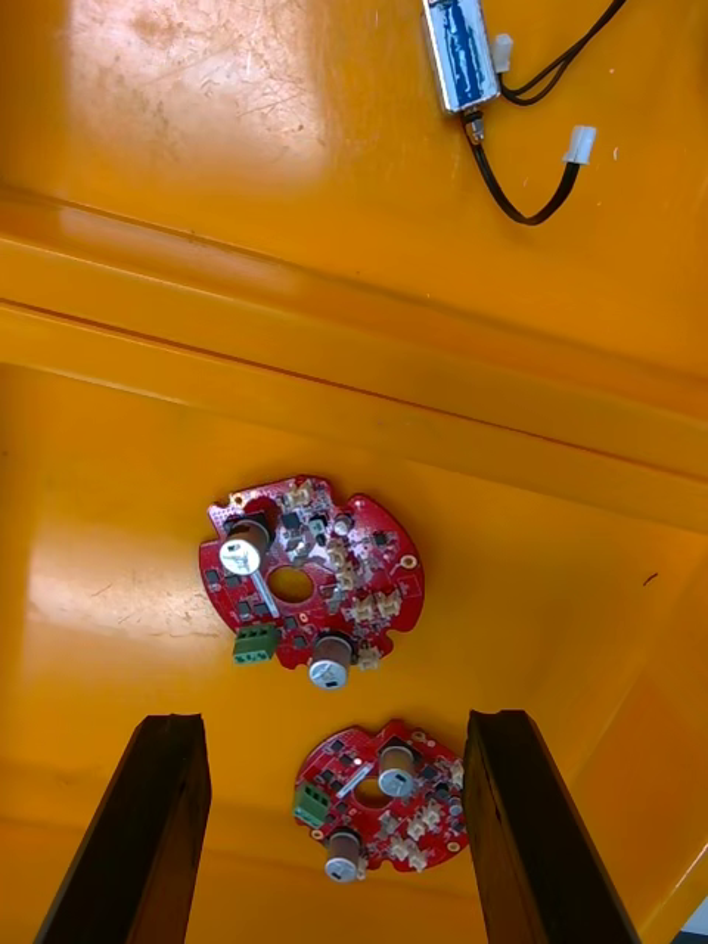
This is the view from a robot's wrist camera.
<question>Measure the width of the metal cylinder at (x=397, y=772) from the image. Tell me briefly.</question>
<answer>Measured across, the metal cylinder at (x=397, y=772) comes to 1.5 centimeters.</answer>
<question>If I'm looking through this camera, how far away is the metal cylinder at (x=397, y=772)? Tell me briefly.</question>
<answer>Along the camera's viewing axis, the metal cylinder at (x=397, y=772) is 25.6 centimeters out.</answer>
